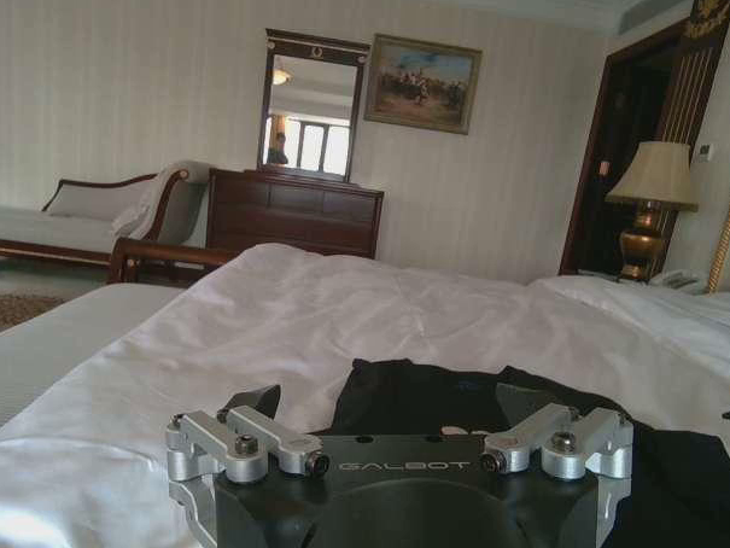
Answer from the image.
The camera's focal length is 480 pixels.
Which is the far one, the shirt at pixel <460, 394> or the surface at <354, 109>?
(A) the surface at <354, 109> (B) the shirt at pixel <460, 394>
A

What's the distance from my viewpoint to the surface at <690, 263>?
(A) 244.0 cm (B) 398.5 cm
A

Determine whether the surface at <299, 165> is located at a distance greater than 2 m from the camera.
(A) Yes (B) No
A

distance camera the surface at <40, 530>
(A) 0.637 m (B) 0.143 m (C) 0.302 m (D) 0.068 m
C

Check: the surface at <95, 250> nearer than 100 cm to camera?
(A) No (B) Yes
A

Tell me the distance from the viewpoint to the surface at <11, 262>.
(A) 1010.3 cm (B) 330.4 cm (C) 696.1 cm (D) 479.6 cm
B

